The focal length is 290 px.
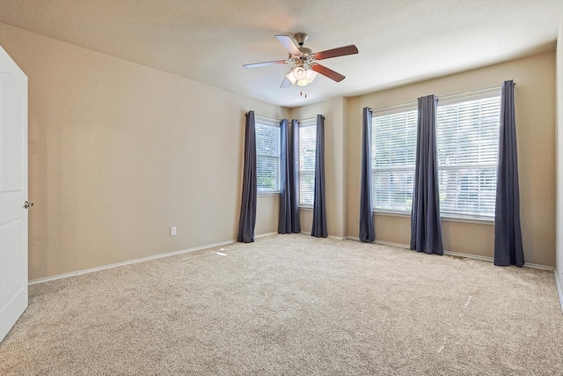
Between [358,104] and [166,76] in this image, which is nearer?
[166,76]

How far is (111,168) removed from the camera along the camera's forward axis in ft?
12.0

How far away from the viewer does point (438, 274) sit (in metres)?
3.40

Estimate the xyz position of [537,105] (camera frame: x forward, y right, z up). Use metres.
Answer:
(3.62, 3.17, 1.02)

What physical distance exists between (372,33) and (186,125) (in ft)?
9.31

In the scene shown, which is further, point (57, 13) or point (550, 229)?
point (550, 229)

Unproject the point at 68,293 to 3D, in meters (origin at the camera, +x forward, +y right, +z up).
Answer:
(2.81, -2.04, -1.01)

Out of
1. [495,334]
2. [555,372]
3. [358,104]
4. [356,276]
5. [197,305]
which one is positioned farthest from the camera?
[358,104]

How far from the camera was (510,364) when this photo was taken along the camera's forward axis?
1724 mm

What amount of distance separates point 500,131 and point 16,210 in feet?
16.9

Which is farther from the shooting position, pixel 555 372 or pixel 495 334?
pixel 495 334

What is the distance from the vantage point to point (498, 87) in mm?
3869

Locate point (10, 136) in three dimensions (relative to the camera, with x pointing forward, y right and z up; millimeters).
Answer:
(2236, -2070, 389)

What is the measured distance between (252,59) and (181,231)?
2641 mm

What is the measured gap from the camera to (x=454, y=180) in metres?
4.25

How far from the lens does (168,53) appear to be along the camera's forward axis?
3.54 metres

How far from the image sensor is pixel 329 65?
12.7ft

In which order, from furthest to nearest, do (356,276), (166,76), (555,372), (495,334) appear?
(166,76) → (356,276) → (495,334) → (555,372)

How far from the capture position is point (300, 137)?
6.09 m

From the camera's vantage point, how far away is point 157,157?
13.5 feet

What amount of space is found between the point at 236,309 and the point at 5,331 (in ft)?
5.20

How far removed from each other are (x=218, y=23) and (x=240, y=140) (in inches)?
98.2

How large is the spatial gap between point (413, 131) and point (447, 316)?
316cm
